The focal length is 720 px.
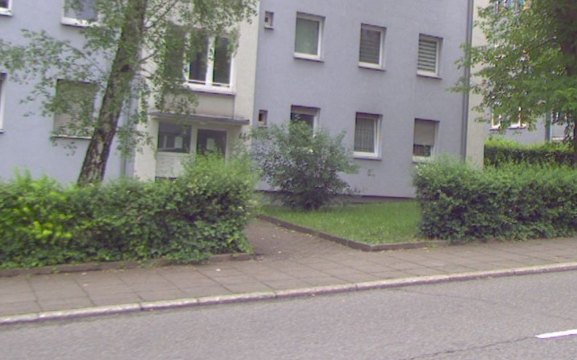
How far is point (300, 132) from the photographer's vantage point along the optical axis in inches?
650

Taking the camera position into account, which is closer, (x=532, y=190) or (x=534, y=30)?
(x=532, y=190)

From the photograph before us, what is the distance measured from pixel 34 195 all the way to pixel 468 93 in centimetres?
1732

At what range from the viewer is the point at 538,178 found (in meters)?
13.0

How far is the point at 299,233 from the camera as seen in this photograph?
45.1 feet

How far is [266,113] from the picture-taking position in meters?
21.0

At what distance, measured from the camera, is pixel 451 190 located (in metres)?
12.2

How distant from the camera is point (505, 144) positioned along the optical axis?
26.8m

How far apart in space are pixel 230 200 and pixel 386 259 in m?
2.43

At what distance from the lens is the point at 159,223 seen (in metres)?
10.3

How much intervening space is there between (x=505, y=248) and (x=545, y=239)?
4.14ft

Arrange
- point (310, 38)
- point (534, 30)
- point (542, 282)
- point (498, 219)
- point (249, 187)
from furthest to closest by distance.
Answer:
point (310, 38) > point (534, 30) > point (498, 219) > point (249, 187) > point (542, 282)

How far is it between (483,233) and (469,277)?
3.23m

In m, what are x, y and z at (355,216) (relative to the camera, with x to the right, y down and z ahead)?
(1.37, 0.71, 14.53)

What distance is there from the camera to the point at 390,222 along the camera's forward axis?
13461 millimetres

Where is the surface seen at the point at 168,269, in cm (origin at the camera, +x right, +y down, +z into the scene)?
(-159, 114, 998)

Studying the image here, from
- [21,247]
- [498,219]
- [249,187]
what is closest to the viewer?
[21,247]

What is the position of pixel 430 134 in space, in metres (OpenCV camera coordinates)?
(4.75, -1.47, 23.65)

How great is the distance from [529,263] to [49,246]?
259 inches

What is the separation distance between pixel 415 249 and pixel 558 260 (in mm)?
2204

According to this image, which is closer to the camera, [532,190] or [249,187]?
[249,187]

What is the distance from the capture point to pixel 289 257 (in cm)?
1097

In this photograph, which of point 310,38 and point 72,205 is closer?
point 72,205
